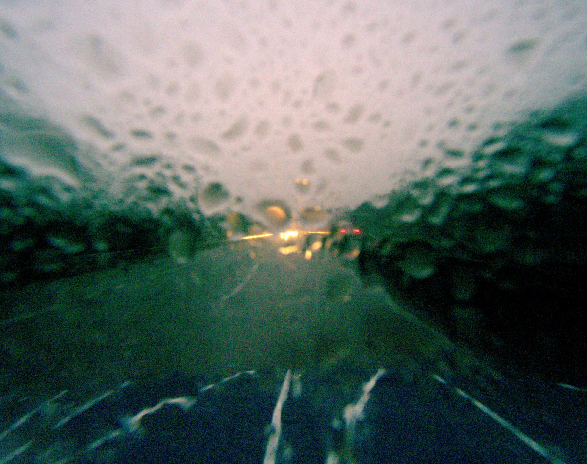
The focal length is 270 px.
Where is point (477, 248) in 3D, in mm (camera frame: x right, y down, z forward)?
(3880, 350, 5770)

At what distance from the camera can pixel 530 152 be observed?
133ft

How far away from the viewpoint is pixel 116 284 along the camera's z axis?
9.43 meters

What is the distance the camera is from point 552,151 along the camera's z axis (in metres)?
42.3

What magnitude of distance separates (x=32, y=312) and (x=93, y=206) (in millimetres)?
37345

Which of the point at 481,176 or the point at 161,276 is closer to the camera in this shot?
the point at 161,276

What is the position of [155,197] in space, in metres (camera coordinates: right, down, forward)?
(-25.66, -6.39, 50.09)

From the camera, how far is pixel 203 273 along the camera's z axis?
37.3 ft

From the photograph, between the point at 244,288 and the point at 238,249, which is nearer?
the point at 244,288

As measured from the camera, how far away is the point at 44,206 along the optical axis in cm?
2476

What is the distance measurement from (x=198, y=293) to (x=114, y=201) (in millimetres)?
40763

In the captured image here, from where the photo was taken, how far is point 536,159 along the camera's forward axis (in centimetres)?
4036

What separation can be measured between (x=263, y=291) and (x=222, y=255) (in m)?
13.3

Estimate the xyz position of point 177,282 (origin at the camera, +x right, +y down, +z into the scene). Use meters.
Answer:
(-4.13, 1.79, 9.52)

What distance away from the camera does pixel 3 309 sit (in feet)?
21.6

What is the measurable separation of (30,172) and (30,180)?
1.08 metres

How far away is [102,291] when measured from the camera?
8383 mm

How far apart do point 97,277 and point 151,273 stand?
2067 mm

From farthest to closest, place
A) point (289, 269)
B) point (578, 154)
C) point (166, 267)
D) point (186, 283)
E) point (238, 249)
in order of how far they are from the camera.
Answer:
point (578, 154) → point (238, 249) → point (166, 267) → point (289, 269) → point (186, 283)

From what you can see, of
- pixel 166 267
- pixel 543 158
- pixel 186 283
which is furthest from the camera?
pixel 543 158

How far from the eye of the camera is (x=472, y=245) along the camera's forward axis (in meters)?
5.90

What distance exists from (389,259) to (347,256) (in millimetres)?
2979
